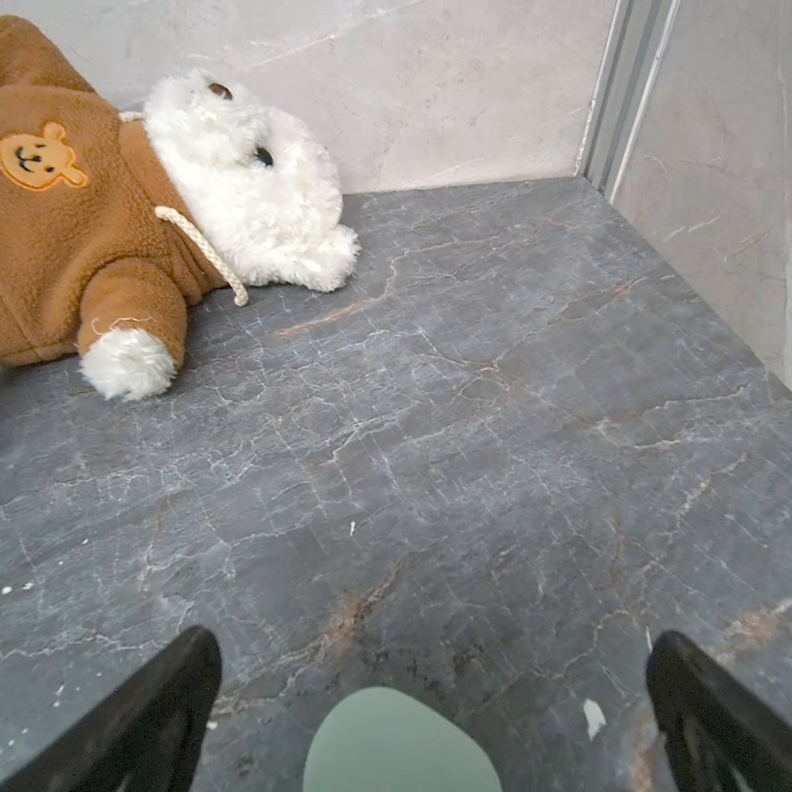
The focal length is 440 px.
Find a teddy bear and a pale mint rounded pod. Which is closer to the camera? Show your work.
Teddy bear: pixel (34, 205), depth ≈ 20.9 cm
Pale mint rounded pod: pixel (398, 744), depth ≈ 13.0 cm
Comparison: 13.0 < 20.9
Closer to the camera: pale mint rounded pod
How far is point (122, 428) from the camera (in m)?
0.227
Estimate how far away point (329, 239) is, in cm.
28.8
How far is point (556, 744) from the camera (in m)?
0.151
